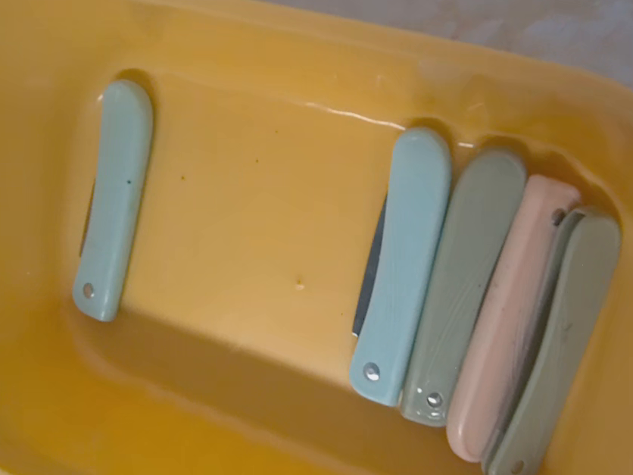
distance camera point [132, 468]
Approximately 19.5 centimeters.
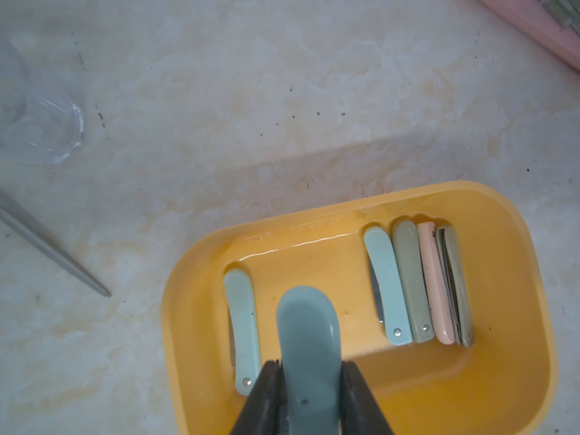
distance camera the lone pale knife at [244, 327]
Approximately 18.8 centimeters.
